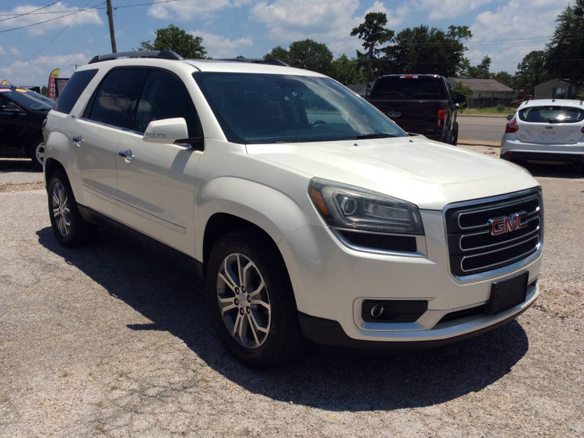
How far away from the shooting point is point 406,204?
263cm

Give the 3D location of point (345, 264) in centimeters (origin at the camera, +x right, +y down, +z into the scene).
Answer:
(26, 22, 258)

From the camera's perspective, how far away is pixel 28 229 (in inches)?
250

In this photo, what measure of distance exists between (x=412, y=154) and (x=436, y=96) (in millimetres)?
9201

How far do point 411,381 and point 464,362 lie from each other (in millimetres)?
446

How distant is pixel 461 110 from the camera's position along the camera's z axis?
227 ft

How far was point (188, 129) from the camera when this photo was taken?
141 inches

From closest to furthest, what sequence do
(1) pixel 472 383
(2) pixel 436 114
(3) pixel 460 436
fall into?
1. (3) pixel 460 436
2. (1) pixel 472 383
3. (2) pixel 436 114

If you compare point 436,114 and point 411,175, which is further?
point 436,114

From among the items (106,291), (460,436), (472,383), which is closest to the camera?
(460,436)

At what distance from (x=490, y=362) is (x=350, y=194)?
4.99 feet

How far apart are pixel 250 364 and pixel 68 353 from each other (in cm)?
120

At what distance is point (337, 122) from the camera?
3.99 meters

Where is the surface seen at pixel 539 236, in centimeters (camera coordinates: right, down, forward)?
(153, 11, 326)

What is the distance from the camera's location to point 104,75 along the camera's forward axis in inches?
189

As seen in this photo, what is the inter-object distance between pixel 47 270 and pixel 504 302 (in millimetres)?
3987

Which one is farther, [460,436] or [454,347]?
[454,347]

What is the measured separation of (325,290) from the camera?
2649 millimetres

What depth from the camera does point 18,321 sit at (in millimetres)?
3823

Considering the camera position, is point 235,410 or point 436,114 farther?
point 436,114

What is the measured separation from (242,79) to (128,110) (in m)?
1.06

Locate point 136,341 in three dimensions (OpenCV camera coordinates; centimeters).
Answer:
(-104, 82, 352)

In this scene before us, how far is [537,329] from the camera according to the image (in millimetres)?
3761
